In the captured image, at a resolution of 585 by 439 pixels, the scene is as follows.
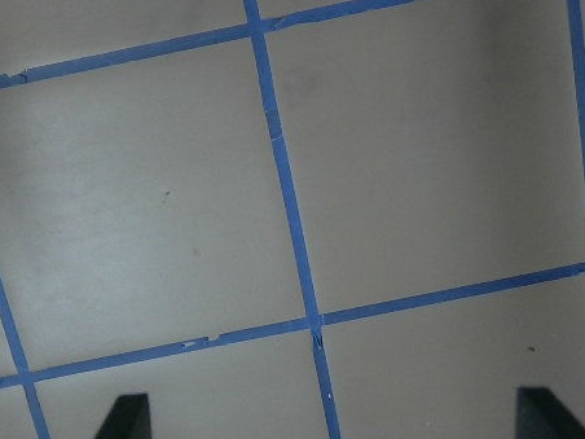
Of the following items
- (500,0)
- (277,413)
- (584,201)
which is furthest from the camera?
(277,413)

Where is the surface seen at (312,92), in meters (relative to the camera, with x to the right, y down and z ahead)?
(0.015, -0.097, 0.454)

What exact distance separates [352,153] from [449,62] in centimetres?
10.1

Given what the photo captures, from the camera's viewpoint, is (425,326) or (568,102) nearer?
(568,102)

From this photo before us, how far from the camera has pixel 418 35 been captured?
445 millimetres

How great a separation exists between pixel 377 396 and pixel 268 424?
0.316 feet

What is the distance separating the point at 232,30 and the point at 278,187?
125 mm

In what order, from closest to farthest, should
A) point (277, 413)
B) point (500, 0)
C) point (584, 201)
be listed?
point (500, 0)
point (584, 201)
point (277, 413)

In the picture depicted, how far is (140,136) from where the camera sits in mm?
459

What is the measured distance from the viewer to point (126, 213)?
475 mm

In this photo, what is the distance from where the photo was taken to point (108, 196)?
47.1cm

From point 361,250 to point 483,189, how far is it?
0.355 feet

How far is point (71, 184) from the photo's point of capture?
0.467 meters

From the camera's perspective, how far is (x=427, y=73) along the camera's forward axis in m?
0.453

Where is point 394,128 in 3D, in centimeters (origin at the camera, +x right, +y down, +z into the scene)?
(7.9, -7.1, 46.3)

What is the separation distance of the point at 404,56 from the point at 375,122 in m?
0.054

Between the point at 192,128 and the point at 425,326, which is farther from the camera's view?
the point at 425,326

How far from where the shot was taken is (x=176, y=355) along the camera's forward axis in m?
0.508

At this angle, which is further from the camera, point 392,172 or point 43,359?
point 43,359

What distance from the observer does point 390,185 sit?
1.558ft

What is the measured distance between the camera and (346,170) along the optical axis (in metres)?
0.471

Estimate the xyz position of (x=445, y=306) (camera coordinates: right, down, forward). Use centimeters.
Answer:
(12.7, 7.2, 50.3)

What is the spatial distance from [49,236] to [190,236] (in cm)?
11.2
